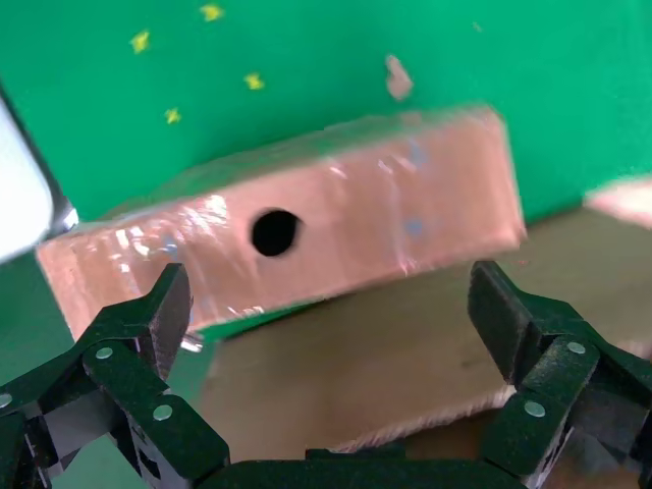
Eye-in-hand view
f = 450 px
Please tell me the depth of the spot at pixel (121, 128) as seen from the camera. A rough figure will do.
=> Looks like 16 in.
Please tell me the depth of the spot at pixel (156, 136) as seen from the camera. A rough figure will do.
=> Looks like 16 in.
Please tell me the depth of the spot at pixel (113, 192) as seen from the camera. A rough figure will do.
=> Looks like 16 in.
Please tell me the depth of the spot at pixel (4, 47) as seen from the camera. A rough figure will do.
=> Looks like 15 in.
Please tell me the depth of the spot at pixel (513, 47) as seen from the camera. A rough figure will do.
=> Looks like 15 in.
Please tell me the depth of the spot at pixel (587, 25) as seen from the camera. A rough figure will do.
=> Looks like 15 in.
